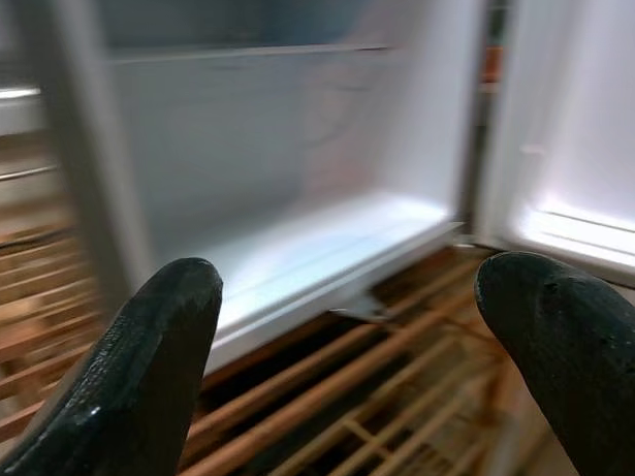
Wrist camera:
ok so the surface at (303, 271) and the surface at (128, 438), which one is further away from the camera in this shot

The surface at (303, 271)

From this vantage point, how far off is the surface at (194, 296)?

8.3 centimetres

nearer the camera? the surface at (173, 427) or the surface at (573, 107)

The surface at (173, 427)

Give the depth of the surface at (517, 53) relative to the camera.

36.6 centimetres

